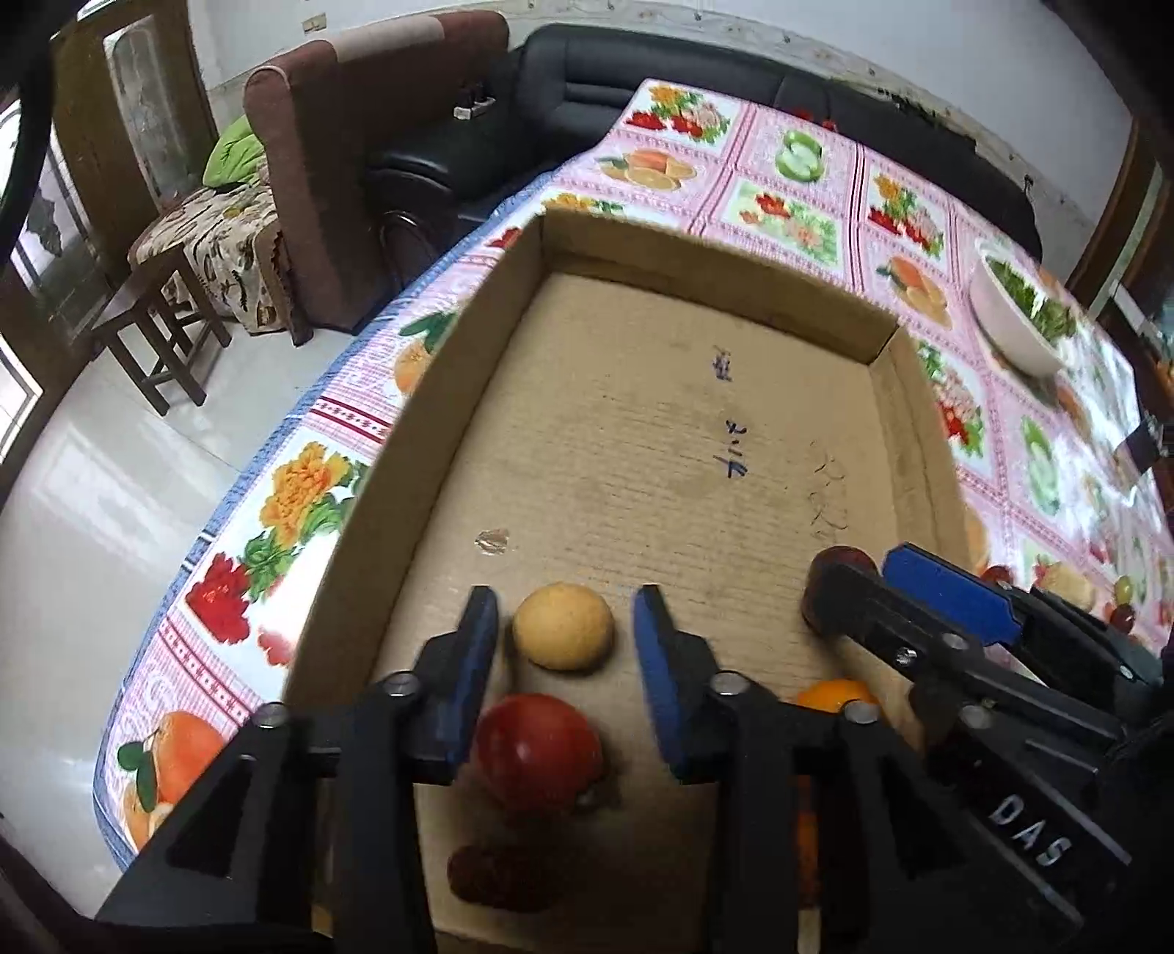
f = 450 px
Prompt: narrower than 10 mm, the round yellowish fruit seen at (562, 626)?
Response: Nope

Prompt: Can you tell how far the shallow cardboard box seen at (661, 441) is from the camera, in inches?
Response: 6.8 in

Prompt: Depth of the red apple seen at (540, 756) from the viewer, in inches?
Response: 3.6 in

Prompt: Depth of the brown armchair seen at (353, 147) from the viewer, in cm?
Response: 84.4 cm

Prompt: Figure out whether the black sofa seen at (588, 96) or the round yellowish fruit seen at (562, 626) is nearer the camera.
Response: The round yellowish fruit

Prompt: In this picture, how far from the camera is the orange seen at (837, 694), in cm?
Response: 10.3 cm

